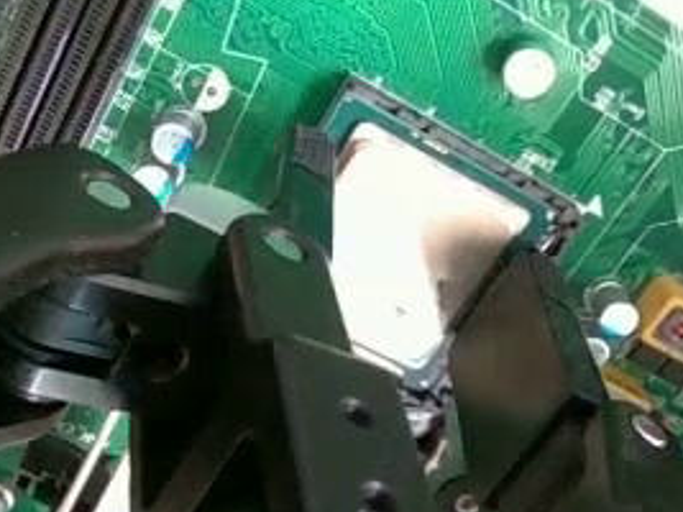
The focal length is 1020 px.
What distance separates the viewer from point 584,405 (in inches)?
4.86

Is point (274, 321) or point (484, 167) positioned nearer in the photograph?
point (274, 321)

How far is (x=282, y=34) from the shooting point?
0.487 ft

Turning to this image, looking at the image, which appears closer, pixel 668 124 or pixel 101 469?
pixel 668 124

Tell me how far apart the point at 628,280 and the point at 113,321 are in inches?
3.58

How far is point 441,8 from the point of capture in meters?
0.15

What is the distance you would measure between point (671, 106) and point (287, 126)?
0.06 m

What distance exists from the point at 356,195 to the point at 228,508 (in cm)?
7.7

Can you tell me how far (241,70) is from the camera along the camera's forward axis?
15.1cm

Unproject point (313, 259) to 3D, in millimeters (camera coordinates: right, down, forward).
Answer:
(-3, 1, 112)

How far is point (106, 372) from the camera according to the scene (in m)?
0.11

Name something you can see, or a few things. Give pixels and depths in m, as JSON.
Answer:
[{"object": "cpu", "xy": [420, 229], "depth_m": 0.155}]

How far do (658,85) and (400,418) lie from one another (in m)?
0.08

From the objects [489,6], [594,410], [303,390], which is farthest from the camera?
[489,6]

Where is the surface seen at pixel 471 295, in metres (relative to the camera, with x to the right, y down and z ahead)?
(0.021, 0.006, 0.160)

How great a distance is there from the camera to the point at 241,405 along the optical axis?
0.09 metres

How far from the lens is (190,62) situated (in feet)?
0.49

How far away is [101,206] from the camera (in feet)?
0.34
